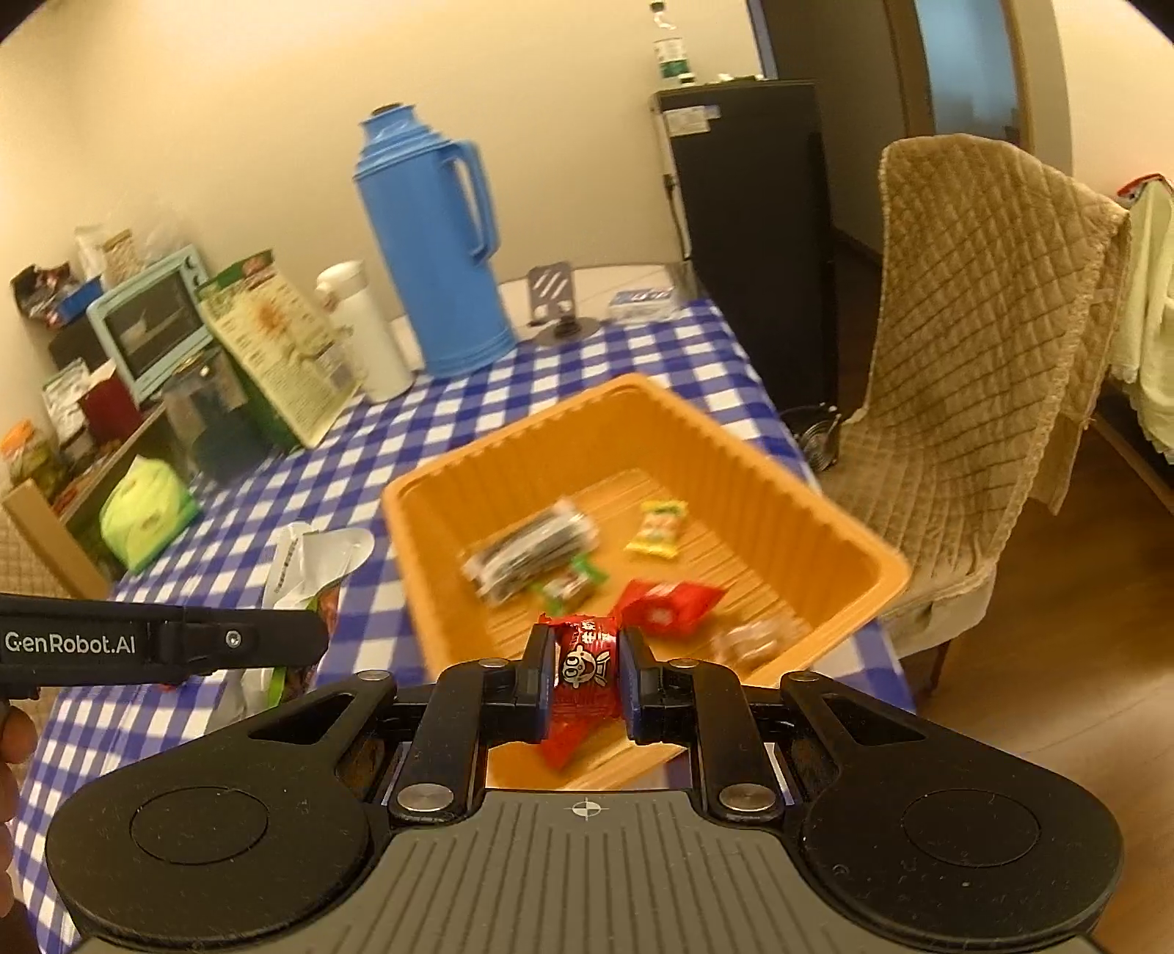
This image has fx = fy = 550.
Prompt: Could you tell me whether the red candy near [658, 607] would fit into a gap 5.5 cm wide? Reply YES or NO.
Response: YES

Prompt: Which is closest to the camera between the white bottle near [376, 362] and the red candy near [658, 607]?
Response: the red candy

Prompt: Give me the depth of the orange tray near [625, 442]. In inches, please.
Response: about 16.8 in

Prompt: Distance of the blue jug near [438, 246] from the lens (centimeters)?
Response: about 58.1 cm

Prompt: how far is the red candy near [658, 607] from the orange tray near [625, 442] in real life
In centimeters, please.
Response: about 17.0 cm

